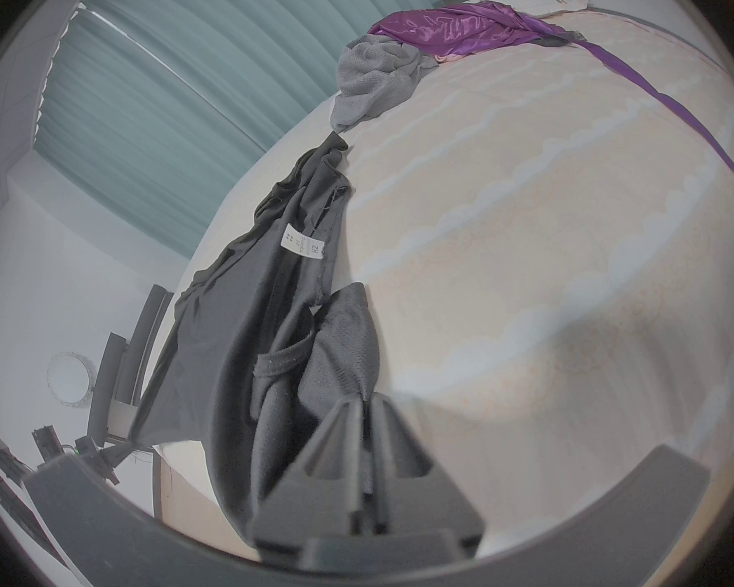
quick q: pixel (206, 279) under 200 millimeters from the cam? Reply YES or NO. NO
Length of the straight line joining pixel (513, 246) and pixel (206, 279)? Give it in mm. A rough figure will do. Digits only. 461
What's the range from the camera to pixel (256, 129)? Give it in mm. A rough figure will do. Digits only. 1145
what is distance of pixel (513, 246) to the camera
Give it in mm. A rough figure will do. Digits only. 90
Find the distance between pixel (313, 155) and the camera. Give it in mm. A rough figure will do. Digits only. 240
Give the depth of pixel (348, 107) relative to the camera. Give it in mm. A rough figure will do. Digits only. 275
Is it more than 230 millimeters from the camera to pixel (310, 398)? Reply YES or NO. NO
